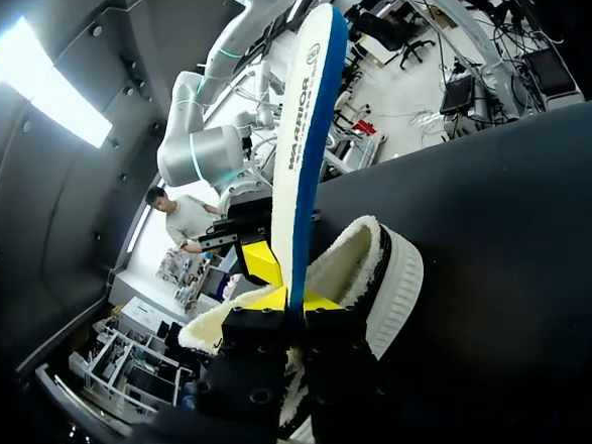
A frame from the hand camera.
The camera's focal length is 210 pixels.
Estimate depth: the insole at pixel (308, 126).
That's 7.2 centimeters.
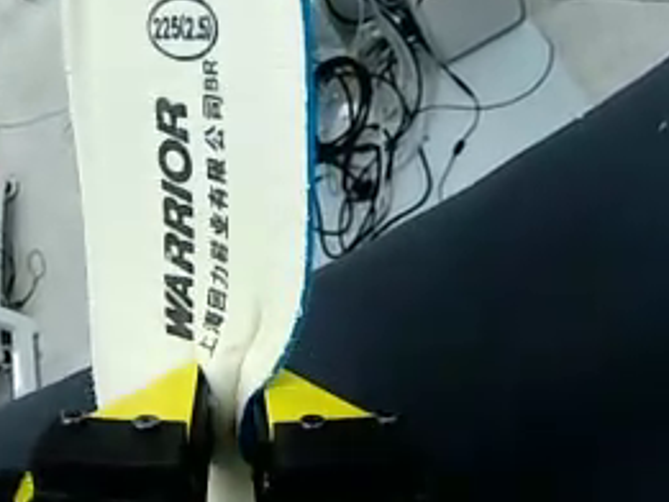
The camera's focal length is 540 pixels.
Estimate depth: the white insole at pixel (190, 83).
That's 9.9 centimeters.
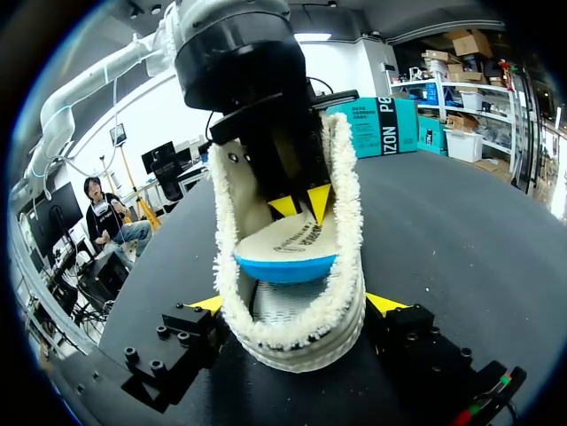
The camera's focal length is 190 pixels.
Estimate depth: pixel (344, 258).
That's 7.0 centimeters.
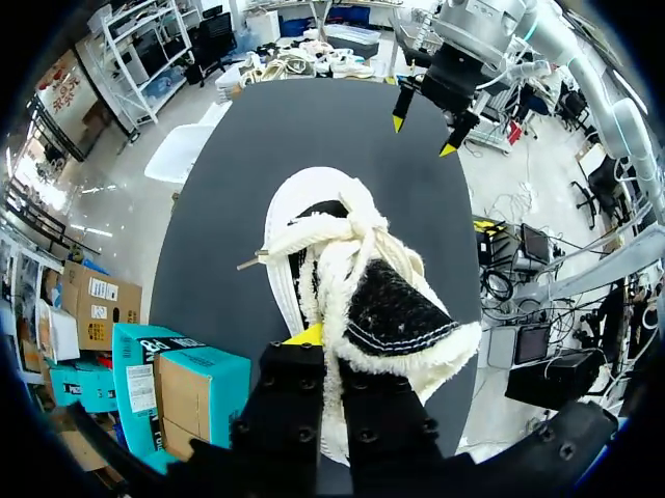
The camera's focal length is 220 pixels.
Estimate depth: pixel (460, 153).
That's 145.3 centimeters.
